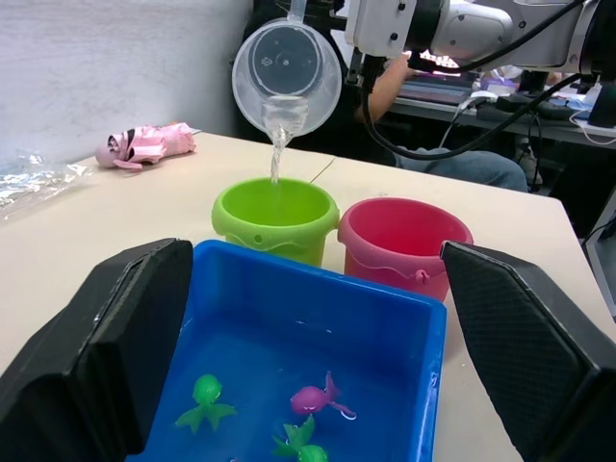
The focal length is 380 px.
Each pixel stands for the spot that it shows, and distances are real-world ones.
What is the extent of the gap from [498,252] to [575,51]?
0.29 meters

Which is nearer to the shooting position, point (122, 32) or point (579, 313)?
point (579, 313)

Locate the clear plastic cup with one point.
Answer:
(286, 76)

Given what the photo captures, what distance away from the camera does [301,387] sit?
0.897ft

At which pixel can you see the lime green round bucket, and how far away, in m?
(276, 218), 0.405 m

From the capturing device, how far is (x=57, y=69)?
616 millimetres

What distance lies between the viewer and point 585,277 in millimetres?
439

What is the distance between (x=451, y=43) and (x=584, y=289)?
1.045ft

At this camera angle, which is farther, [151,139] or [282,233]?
[151,139]

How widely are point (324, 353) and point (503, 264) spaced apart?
0.25 m

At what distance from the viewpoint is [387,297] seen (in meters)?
0.27

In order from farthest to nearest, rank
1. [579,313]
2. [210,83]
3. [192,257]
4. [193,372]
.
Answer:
[210,83] > [193,372] > [192,257] > [579,313]

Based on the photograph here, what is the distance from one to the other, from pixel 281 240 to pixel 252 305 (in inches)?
2.42

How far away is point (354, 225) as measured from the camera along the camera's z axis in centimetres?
34.3

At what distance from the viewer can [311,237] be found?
326 millimetres

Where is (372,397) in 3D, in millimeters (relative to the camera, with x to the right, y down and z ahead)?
(48, 120, 270)

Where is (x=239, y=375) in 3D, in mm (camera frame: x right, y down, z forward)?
(-50, 110, 286)

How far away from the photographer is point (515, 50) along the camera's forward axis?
0.29 meters

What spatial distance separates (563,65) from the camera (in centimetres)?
29.2
